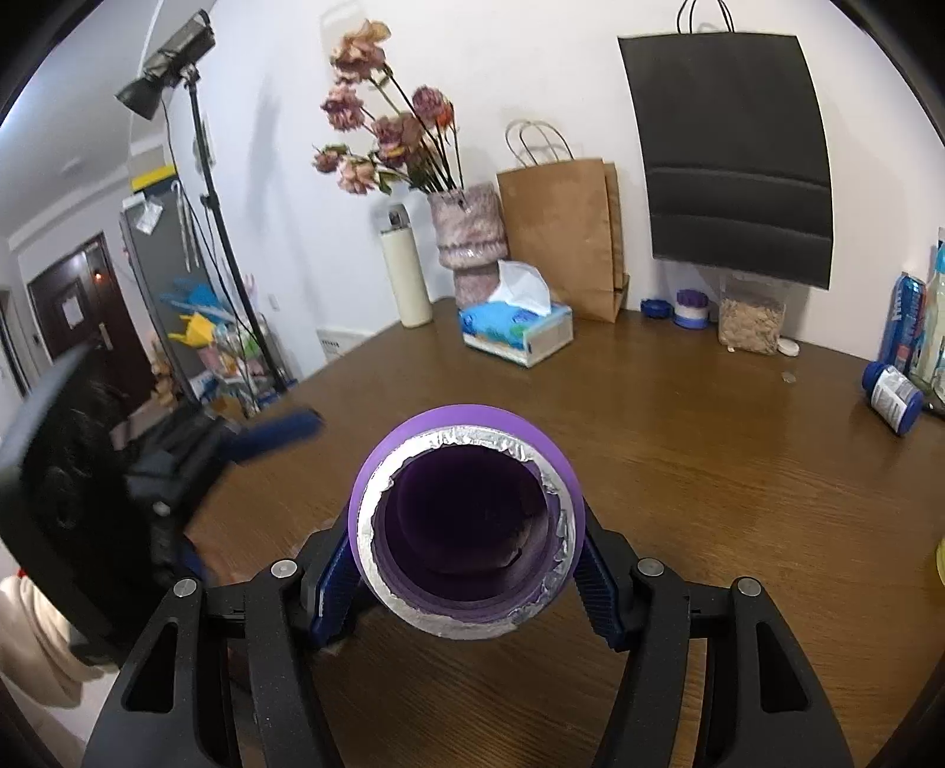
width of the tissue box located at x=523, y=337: 7.3 cm
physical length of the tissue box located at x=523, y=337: 16.0 cm
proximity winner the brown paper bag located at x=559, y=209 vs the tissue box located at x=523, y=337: the tissue box
